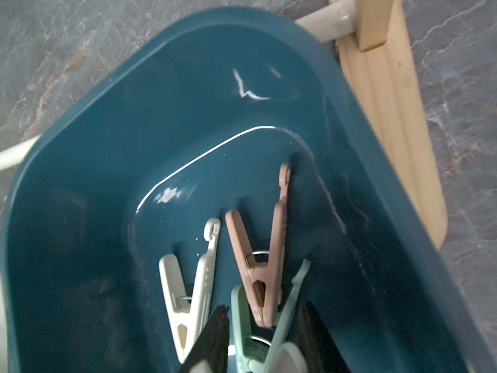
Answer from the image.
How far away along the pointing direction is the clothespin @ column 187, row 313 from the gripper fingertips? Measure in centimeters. 2.6 centimeters
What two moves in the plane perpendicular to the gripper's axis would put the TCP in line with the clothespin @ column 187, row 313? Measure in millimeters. left by 48 millimeters, down by 28 millimeters
